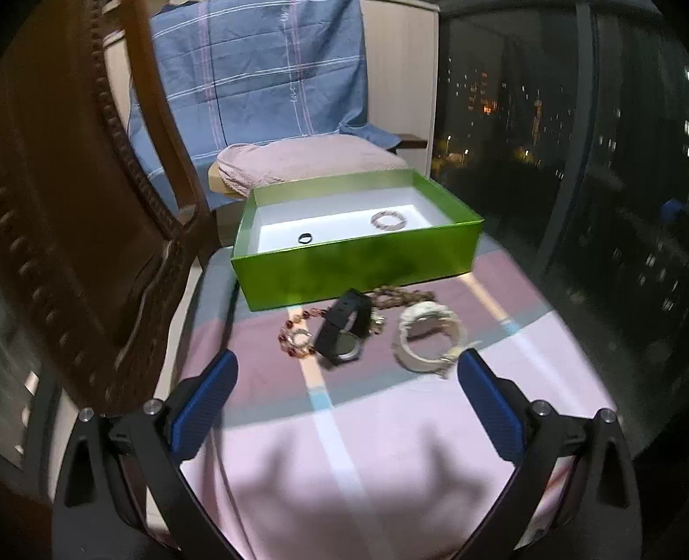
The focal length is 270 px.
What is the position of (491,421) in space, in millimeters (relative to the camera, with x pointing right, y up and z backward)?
(50, -49, -74)

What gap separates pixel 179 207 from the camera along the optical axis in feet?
0.95

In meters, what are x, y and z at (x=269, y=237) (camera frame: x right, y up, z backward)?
(-0.116, 0.066, -0.408)

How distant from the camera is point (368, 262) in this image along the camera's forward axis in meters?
0.28

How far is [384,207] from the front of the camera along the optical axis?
453mm

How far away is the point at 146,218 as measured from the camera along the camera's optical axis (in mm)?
189

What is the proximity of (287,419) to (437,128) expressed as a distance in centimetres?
131.8

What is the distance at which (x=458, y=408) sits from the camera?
0.625ft

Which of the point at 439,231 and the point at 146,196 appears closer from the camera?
the point at 146,196

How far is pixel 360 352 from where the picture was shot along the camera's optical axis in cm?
24.2

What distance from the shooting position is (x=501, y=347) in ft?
0.76

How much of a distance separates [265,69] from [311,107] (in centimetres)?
24.3

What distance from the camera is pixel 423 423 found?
7.28 inches

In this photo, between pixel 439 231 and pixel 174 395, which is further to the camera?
pixel 439 231

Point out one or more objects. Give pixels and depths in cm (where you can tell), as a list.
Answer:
- open green box (360, 266): 27.8 cm
- brown bead bracelet (402, 297)
- black ring (305, 239)
- white watch (428, 342): 24.7 cm
- pink plaid cloth (346, 457): 16.8 cm
- red bead bracelet (298, 335)

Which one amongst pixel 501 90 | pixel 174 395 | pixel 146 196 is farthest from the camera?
pixel 501 90

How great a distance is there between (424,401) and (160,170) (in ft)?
3.12

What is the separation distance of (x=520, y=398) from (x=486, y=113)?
111.5cm
